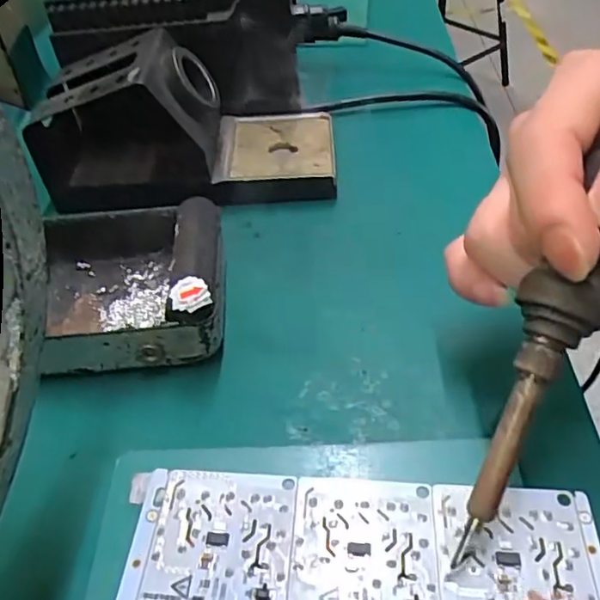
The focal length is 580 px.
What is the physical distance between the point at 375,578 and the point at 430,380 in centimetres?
9.5

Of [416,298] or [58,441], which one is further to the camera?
[416,298]

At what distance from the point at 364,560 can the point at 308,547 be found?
17 millimetres

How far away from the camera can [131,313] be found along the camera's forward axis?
267mm

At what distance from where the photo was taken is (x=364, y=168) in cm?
34.0

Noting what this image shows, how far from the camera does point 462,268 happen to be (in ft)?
0.674

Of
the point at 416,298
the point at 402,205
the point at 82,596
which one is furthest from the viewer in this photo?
the point at 402,205

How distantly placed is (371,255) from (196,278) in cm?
10.1

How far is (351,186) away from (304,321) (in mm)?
102

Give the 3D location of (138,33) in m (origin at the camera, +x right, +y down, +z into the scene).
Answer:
(-0.091, -0.151, 0.326)

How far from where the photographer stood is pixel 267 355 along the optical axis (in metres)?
0.250

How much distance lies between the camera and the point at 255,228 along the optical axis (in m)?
0.313

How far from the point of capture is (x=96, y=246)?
0.287m

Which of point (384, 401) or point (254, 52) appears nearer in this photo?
point (384, 401)

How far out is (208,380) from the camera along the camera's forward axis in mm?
244

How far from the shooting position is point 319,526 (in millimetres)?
174

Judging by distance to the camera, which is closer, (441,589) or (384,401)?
(441,589)

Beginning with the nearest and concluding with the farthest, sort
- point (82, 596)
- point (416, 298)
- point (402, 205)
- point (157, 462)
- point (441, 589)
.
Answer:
point (441, 589) < point (82, 596) < point (157, 462) < point (416, 298) < point (402, 205)

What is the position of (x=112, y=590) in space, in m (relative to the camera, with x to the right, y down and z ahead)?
(-0.059, 0.092, 0.182)

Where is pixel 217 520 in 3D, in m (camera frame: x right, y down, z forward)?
(-0.025, 0.068, 0.177)

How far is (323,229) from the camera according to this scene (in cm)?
30.8

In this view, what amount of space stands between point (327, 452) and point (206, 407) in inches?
2.13

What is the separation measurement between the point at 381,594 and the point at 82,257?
213 mm
